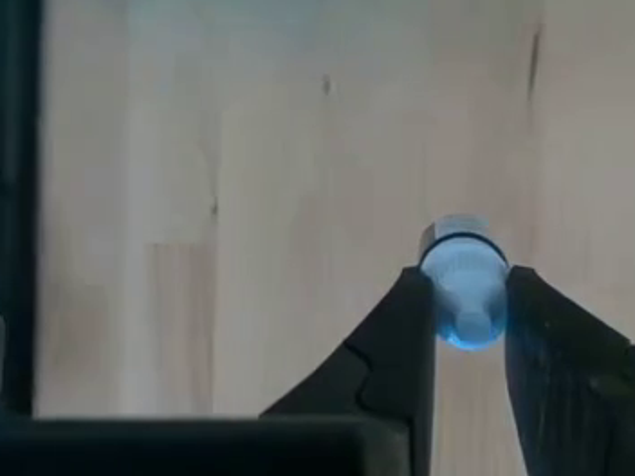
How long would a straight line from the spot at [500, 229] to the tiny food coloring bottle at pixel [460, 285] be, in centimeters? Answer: 14.7cm
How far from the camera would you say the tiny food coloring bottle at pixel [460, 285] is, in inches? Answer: 3.9in
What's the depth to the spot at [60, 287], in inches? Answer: 11.8in
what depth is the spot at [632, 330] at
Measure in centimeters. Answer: 22.3cm
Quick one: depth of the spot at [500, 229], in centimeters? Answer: 23.6cm
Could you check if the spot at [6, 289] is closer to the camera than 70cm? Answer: yes
